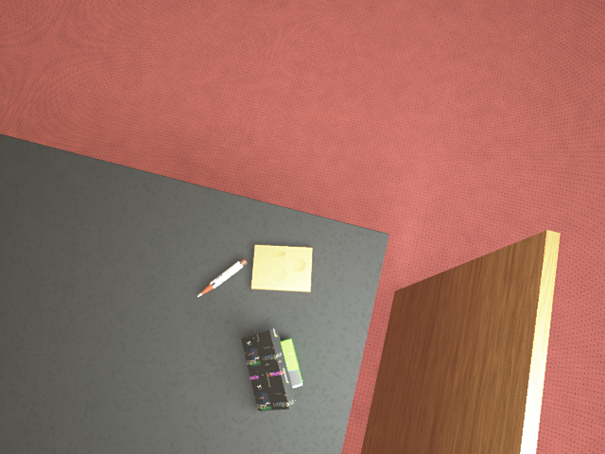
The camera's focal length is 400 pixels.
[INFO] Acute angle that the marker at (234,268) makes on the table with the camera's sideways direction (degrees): 38
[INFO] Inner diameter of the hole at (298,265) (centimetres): 2.8
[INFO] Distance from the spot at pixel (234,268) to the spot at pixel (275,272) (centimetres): 8.2
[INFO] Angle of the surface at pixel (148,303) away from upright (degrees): 90
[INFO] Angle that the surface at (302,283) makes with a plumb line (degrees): 90
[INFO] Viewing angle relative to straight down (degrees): 14
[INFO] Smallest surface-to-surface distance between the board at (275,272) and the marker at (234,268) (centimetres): 1.2
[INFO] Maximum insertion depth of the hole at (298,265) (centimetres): 0.9
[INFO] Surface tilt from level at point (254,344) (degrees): 49
